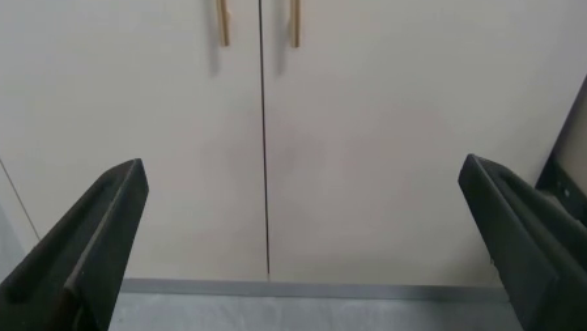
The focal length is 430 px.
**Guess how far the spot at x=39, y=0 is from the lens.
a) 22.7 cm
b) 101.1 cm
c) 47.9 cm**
c

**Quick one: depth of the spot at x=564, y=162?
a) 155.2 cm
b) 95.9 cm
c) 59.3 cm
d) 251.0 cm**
c

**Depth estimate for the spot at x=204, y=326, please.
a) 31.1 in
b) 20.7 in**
a

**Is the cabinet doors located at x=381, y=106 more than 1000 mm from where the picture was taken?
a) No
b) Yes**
a

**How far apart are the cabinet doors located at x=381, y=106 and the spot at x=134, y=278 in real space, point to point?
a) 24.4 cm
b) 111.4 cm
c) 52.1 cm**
c

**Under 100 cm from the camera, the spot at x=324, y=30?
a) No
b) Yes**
b

